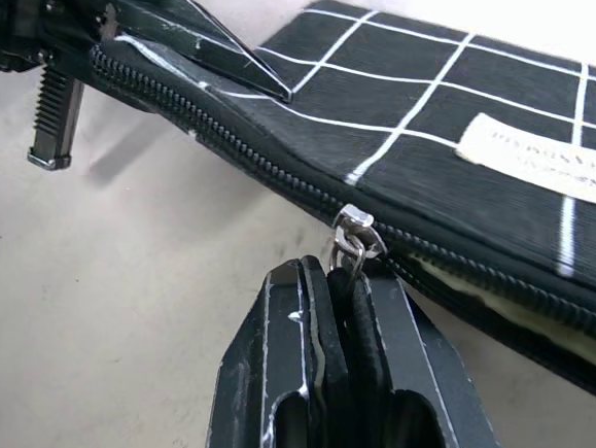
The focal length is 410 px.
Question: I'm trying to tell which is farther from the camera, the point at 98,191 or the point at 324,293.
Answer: point at 98,191

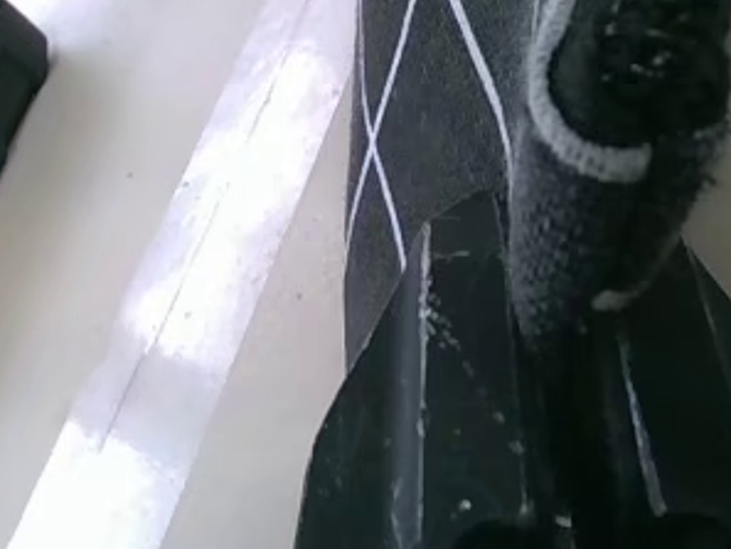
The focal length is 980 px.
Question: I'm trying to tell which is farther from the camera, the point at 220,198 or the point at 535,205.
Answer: point at 220,198

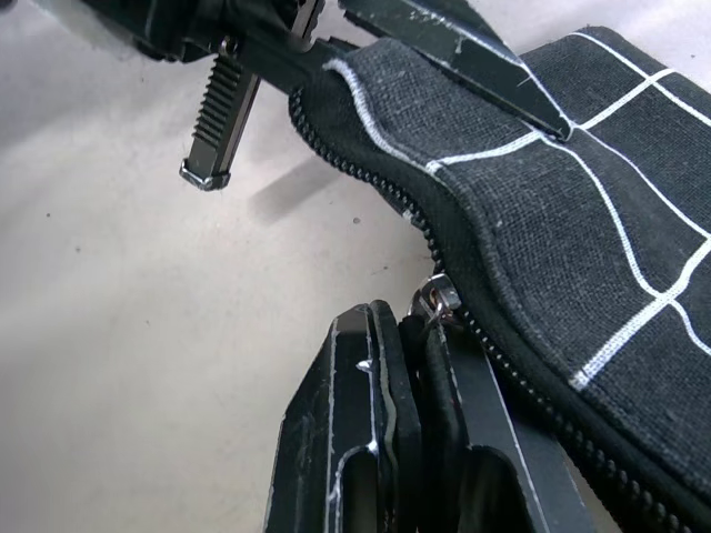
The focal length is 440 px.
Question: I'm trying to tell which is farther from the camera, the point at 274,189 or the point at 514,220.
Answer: point at 274,189

